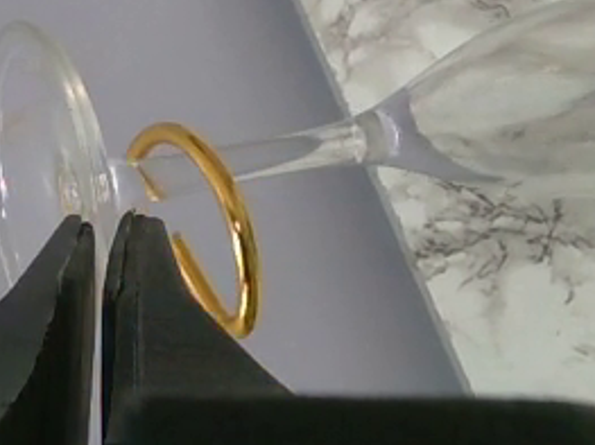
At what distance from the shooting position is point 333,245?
0.56 m

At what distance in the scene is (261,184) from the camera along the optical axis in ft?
1.77

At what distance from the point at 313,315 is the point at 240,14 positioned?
19.6cm

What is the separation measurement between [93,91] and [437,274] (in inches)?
8.78

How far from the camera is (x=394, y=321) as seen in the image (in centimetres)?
56.6

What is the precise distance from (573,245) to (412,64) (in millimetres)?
124

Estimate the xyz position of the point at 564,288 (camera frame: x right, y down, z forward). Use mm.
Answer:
(129, 31, 467)

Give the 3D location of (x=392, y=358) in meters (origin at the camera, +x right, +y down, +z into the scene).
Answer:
(0.055, 0.080, 0.559)

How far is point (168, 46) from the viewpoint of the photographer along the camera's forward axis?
532mm

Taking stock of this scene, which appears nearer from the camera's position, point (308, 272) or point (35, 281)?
point (35, 281)

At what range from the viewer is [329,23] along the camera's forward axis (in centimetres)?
53.1

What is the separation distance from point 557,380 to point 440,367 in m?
0.10

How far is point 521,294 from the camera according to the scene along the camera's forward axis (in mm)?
489

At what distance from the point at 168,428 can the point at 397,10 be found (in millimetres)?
475

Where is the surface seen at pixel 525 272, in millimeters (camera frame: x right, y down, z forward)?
(114, 24, 482)

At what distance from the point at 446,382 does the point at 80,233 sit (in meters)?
0.47

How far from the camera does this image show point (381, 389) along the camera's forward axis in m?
0.55

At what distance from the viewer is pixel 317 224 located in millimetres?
557

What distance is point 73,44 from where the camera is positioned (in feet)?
1.63
